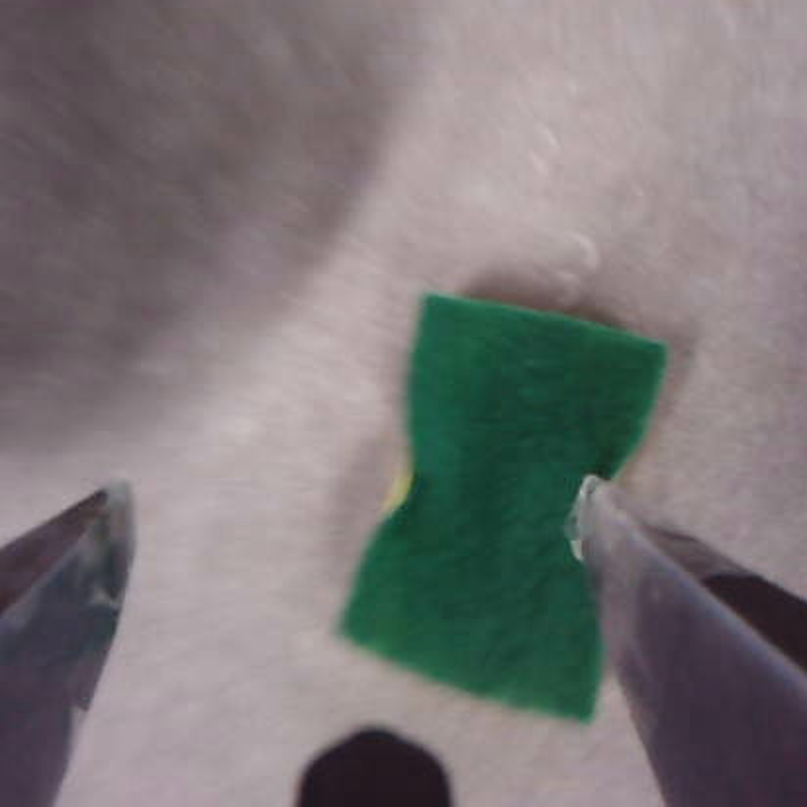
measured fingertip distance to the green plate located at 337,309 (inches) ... No green plate in this image.
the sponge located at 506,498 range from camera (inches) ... 9
